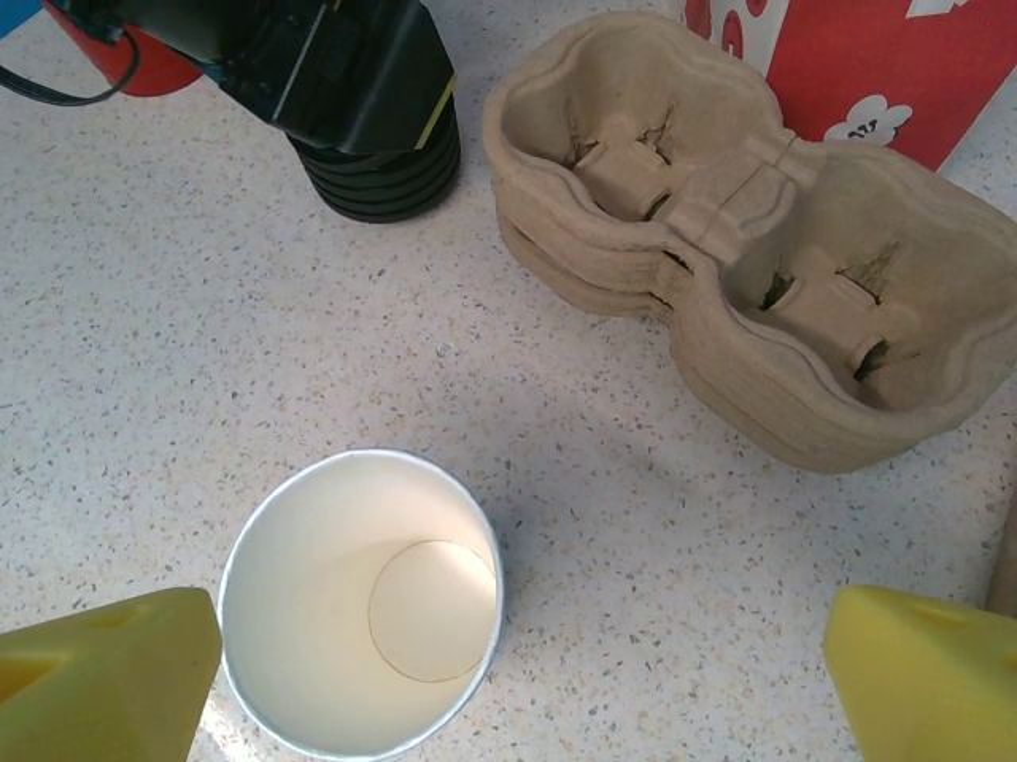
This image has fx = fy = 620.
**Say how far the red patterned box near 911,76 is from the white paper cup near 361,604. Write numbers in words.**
thirty-four centimetres

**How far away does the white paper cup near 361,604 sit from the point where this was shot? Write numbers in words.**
twenty-eight centimetres

